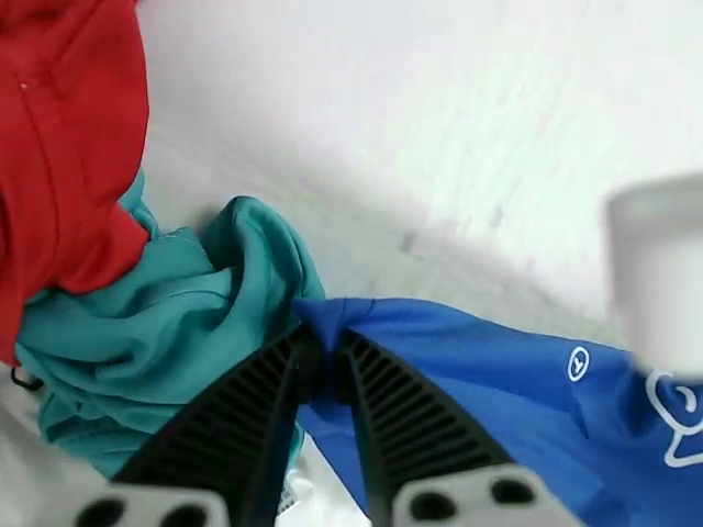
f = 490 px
Q: Would you say the crumpled teal shirt at <164, 317> lies more than 30 cm from where the camera is? Write 1 for yes and 0 for no.
A: 0
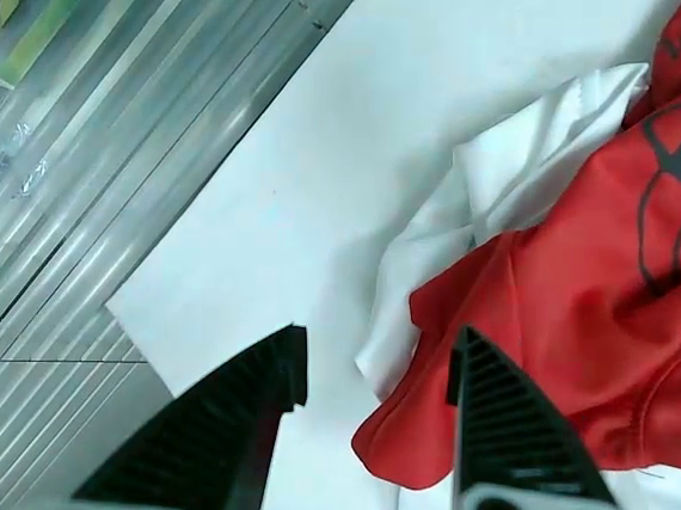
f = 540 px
Q: Would you say the white shirt at <514, 160> lies more than 11 cm from where the camera is? Write 1 for yes and 0 for no.
A: 1
